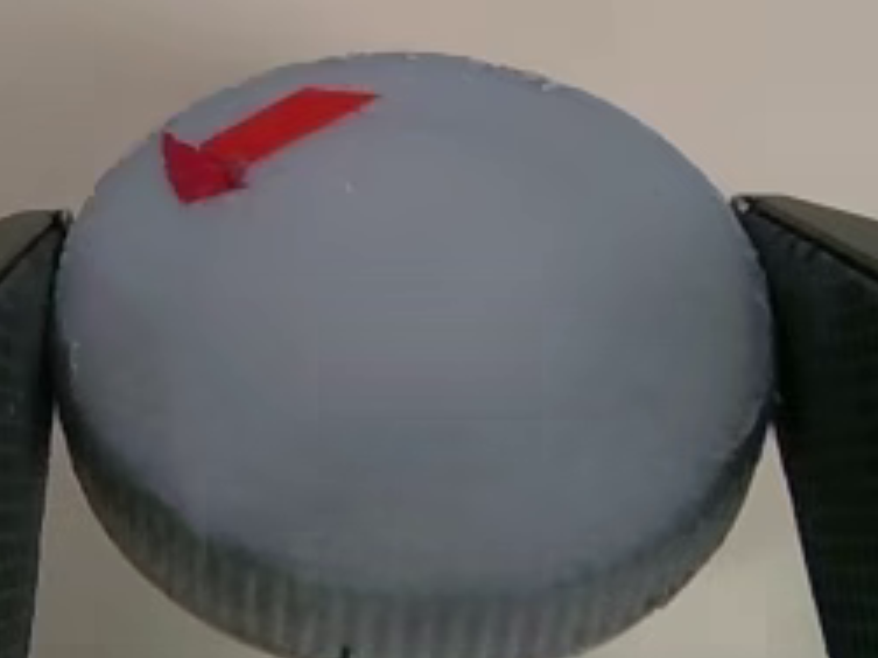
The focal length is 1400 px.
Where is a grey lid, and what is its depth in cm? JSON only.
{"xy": [414, 348], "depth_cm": 8.7}
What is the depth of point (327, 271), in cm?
9.1
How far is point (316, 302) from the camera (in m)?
0.089
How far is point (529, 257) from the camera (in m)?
0.092
